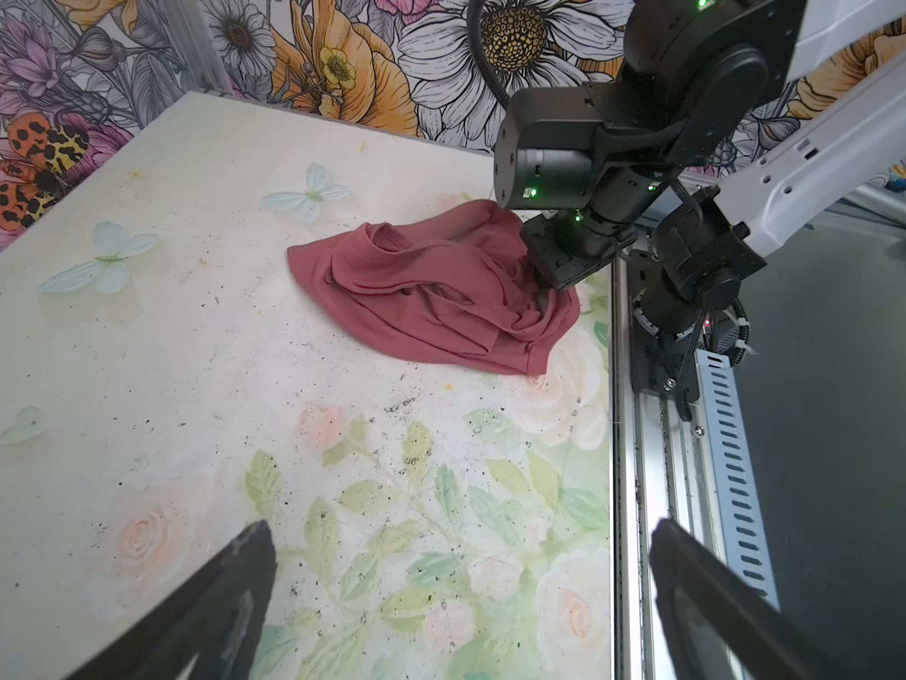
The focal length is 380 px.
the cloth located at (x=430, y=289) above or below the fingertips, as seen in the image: above
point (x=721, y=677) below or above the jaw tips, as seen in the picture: below
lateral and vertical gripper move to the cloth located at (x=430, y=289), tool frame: 3.3 cm to the left / 6.4 cm down
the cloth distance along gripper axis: 33.1 cm
